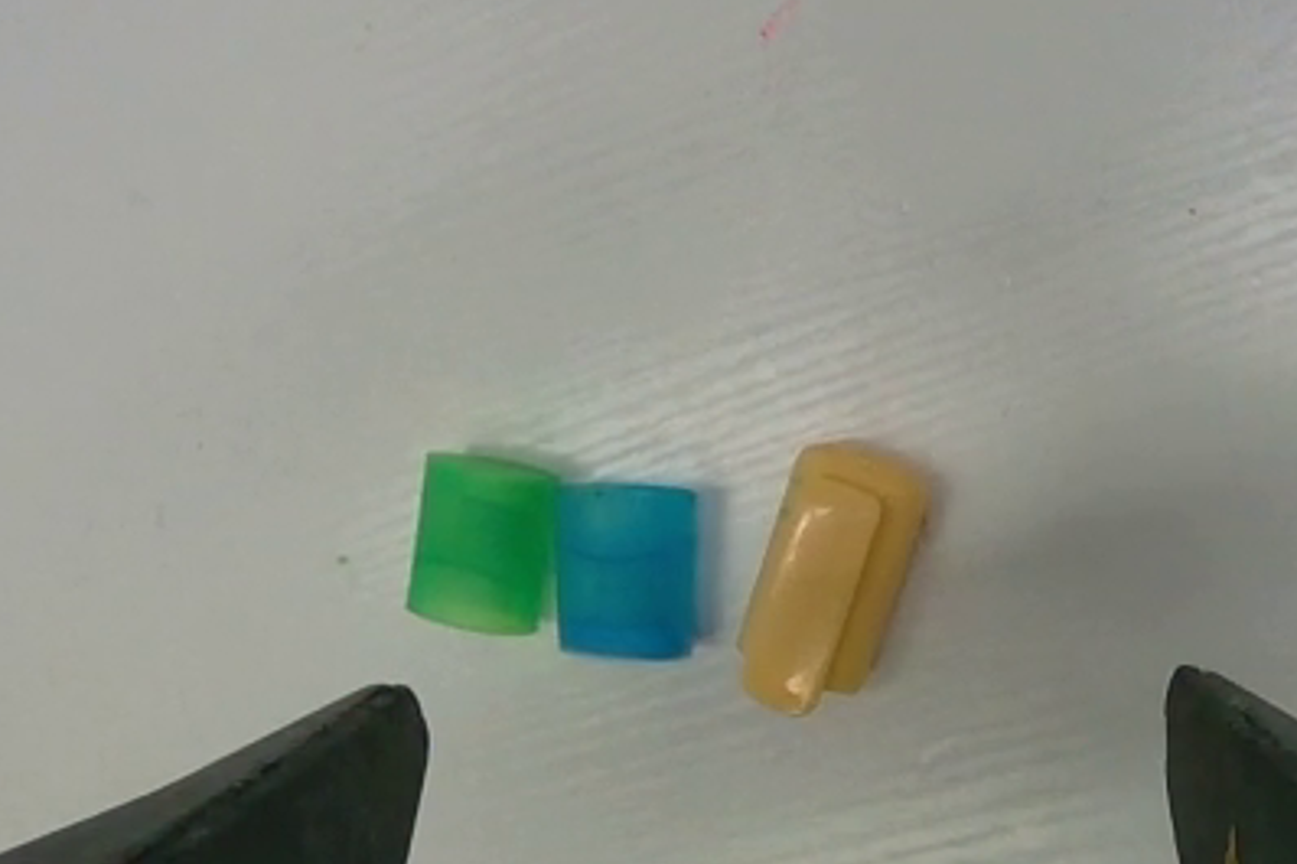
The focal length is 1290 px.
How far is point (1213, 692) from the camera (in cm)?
13.4
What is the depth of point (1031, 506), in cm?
21.8
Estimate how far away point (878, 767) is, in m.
0.23
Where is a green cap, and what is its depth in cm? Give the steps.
Position in the image: (483, 526)
Endpoints: (472, 631), (495, 460)
Span in the image = √((495 − 472)² + (631 − 460)²) = 173 px
True span ≈ 3.2 cm
Distance = focal length × true span ÷ span in the image = 1290 × 3.2 ÷ 173 = 23.9 cm
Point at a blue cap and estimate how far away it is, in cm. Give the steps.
Position in the image: (627, 536)
Endpoints: (627, 484), (627, 656)
Span in the image = 656 − 484 = 172 px
True span ≈ 3.1 cm
Distance = focal length × true span ÷ span in the image = 1290 × 3.1 ÷ 172 = 23.2 cm
